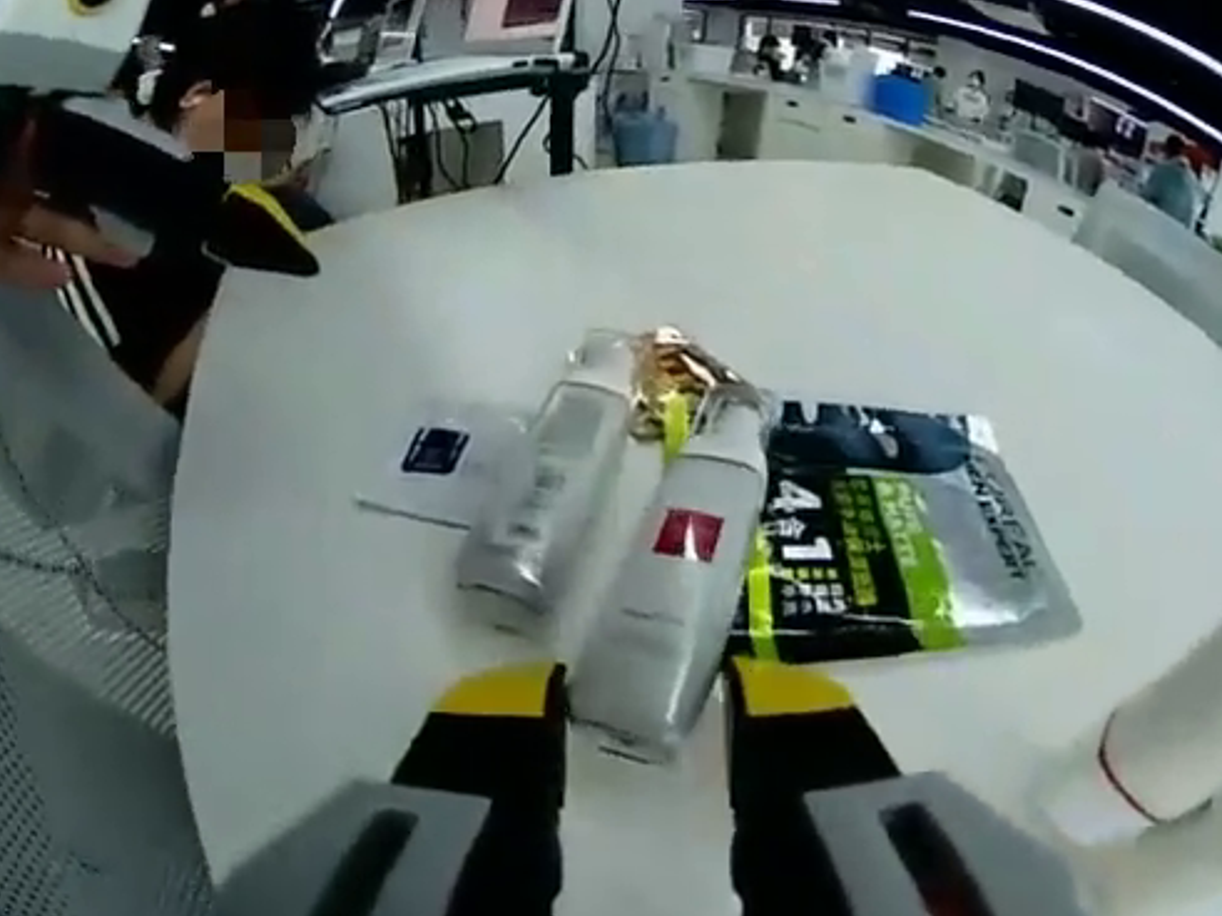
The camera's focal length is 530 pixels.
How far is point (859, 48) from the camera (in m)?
2.056
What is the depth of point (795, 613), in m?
0.143
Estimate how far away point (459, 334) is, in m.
0.255
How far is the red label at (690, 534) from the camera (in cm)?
13.5
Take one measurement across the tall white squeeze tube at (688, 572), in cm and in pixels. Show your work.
Physical size ≈ 2.8 cm
Endpoints: (631, 548), (736, 593)
Size in the image = √((736 − 631)² + (593 − 548)²) = 114 px
